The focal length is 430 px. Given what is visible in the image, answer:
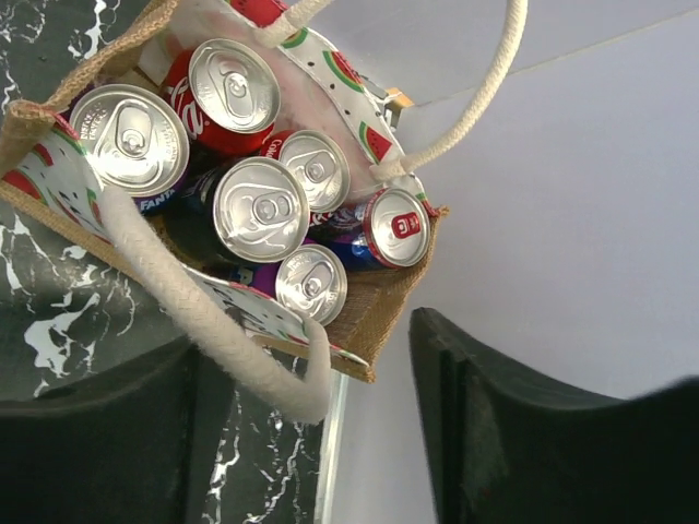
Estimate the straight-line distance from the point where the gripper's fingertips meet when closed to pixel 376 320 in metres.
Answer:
0.13

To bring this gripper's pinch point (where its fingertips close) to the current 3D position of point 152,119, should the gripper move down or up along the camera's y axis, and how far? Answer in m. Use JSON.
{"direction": "up", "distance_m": 0.089}

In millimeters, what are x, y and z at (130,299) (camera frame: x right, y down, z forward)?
(-159, 24, 310)

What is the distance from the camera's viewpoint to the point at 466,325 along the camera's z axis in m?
0.40

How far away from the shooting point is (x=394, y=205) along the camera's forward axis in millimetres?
278

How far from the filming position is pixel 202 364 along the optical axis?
0.11 metres

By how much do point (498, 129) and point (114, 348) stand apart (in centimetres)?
38.5

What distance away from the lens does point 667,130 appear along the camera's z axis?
1.016 ft

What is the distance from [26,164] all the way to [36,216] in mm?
58

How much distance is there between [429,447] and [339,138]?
215 mm

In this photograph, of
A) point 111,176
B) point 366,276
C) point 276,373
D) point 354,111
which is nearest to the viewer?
point 276,373

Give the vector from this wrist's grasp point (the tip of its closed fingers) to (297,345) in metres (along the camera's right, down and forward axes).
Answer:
(-0.027, 0.036, 0.139)

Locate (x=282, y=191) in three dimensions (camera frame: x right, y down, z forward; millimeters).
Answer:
(-35, -39, 223)

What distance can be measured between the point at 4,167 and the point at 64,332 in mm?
111

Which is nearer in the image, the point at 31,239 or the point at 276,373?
the point at 276,373

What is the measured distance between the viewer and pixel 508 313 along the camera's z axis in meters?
0.37

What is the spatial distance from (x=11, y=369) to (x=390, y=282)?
246 millimetres

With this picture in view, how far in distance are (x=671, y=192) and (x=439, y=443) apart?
11.62 inches

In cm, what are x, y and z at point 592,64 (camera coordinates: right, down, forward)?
(20.6, -17.1, 36.2)

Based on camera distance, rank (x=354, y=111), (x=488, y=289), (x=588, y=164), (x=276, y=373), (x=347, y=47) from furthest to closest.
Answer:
(x=347, y=47) → (x=488, y=289) → (x=588, y=164) → (x=354, y=111) → (x=276, y=373)

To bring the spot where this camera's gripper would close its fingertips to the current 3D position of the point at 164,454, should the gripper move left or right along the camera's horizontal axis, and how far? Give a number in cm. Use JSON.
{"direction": "left", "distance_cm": 2.9}

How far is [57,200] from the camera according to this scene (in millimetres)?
236

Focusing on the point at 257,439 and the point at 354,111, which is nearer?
the point at 354,111

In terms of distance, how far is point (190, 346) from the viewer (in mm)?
102

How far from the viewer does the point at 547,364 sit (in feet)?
1.11

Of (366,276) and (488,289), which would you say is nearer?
(366,276)

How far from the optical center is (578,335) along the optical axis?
0.33 m
